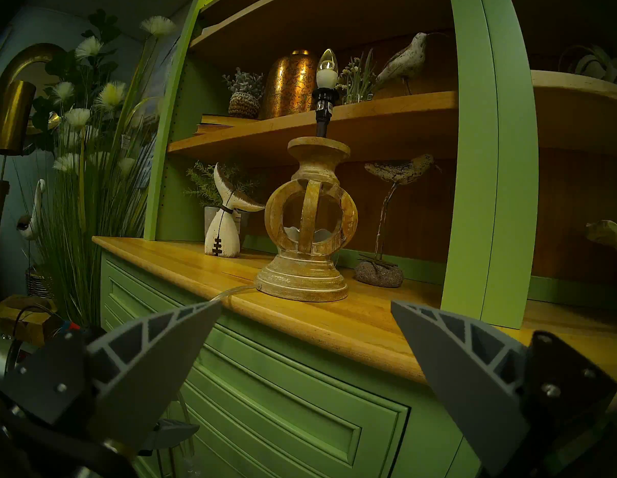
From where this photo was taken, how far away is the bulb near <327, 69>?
Approximately 36.3cm

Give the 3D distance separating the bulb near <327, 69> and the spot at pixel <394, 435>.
Approximately 47.9cm

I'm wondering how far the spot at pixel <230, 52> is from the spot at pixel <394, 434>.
Approximately 106.9cm

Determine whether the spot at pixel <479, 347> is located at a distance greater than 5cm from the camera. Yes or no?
Yes

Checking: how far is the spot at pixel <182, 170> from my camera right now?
Approximately 81.6cm

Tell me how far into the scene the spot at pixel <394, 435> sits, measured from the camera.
Approximately 20.9cm

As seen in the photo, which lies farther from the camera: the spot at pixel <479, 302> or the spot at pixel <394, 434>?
The spot at pixel <479, 302>

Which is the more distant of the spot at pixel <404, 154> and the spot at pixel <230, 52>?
The spot at pixel <230, 52>

